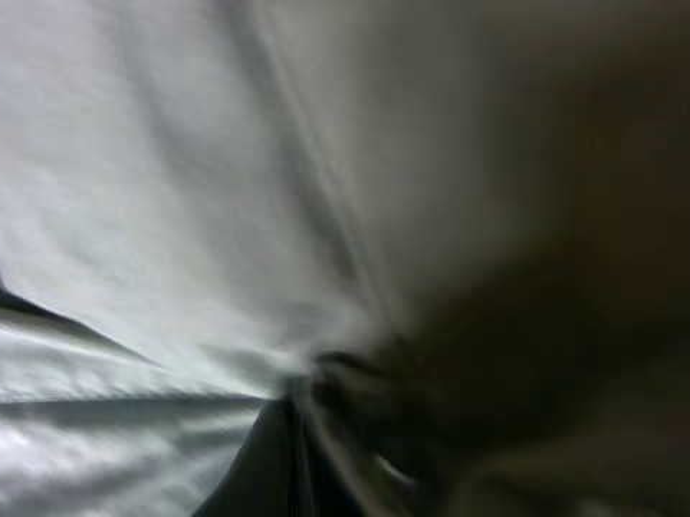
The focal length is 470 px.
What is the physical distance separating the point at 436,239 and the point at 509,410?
4.0 centimetres

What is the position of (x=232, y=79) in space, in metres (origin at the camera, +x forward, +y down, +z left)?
(0.098, -0.038, 0.024)

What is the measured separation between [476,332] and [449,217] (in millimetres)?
26

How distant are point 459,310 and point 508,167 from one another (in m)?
0.032

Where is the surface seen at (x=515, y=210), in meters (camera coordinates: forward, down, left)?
(0.087, -0.009, -0.030)

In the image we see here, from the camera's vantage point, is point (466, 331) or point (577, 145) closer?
point (577, 145)

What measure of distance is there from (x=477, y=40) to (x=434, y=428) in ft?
0.264

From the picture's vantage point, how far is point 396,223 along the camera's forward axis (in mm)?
96

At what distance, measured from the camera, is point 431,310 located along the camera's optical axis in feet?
0.335

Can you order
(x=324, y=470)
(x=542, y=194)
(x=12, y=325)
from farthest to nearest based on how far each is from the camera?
(x=12, y=325) > (x=542, y=194) > (x=324, y=470)

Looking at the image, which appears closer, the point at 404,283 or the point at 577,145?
the point at 577,145

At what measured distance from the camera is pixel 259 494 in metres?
0.056

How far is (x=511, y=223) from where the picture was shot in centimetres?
8.8

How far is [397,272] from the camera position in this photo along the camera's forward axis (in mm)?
100

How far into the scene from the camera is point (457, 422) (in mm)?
107

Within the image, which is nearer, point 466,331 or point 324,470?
point 324,470

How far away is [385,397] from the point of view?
111 millimetres

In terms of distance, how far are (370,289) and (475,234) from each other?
2.5 cm

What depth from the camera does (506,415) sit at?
10.3 cm

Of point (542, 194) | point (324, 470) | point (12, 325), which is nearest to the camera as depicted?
point (324, 470)

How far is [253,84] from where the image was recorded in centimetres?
9.6

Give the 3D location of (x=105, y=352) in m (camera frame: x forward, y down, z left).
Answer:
(0.149, 0.032, 0.080)

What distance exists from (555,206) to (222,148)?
0.070 metres
